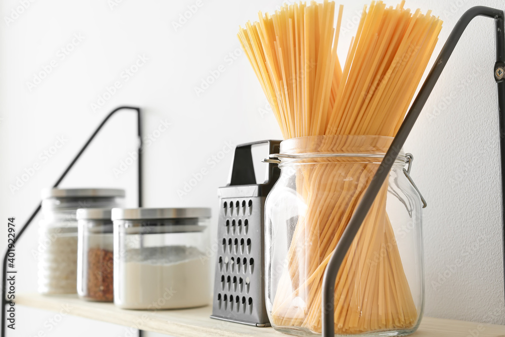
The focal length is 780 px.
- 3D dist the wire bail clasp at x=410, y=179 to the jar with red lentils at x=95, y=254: 36.7 centimetres
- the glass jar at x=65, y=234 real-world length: 12.7 centimetres
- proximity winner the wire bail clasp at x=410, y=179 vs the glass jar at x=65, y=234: The wire bail clasp
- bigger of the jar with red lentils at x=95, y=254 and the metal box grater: The metal box grater
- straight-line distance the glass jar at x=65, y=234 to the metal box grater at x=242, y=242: 27.9 centimetres
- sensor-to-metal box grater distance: 69.5 centimetres
